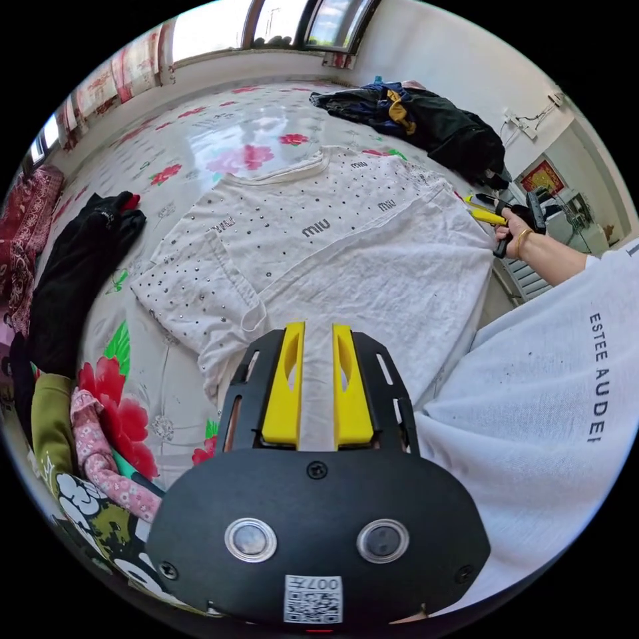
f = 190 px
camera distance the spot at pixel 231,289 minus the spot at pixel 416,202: -12.2 centimeters.
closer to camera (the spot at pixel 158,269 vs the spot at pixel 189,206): The spot at pixel 158,269.
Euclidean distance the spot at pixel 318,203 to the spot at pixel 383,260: 17.0 centimeters.
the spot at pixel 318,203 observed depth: 32.1 centimeters.
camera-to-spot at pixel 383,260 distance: 30.2 centimeters.
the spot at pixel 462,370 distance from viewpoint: 25.7 centimeters.
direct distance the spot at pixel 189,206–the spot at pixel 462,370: 59.7 centimeters.
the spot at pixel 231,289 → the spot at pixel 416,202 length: 46.1 centimeters.
